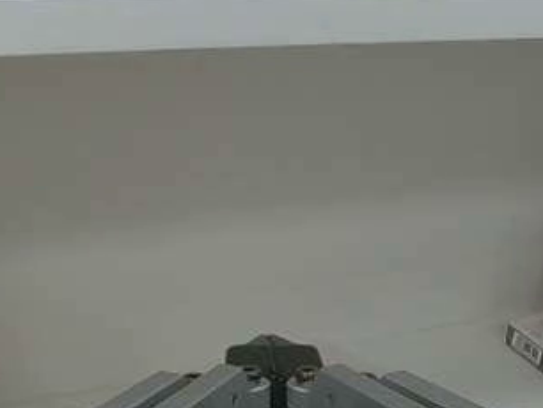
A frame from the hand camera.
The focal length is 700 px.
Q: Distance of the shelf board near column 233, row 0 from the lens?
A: 8.9 inches
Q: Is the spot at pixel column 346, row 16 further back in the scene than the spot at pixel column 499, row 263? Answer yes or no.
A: No
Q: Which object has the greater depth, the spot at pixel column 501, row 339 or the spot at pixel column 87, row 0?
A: The spot at pixel column 501, row 339
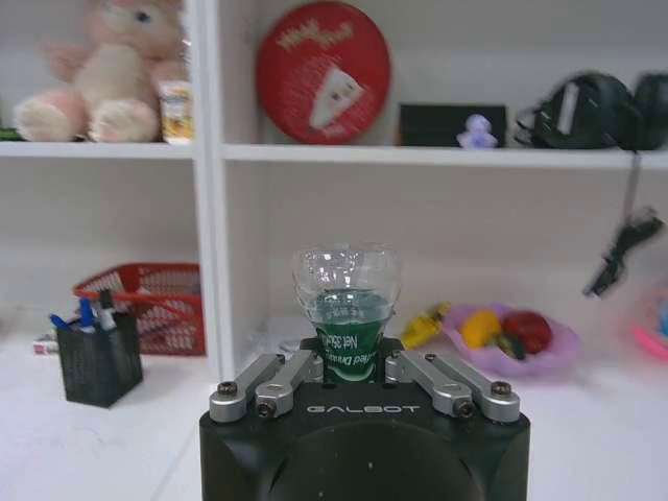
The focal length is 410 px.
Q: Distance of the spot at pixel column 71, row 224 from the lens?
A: 31.7 inches
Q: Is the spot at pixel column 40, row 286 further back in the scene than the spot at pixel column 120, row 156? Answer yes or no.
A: Yes
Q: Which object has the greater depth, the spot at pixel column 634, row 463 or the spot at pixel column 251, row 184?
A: The spot at pixel column 251, row 184
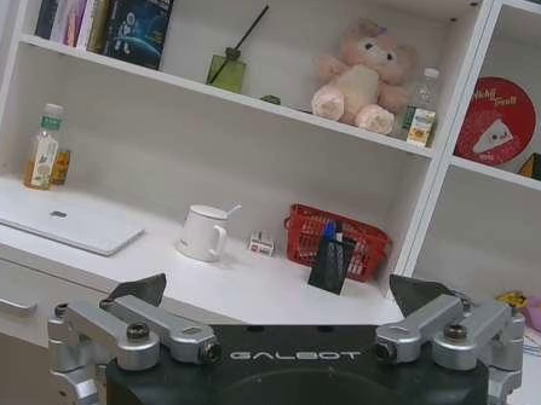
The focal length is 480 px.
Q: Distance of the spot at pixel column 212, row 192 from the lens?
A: 50.8 inches
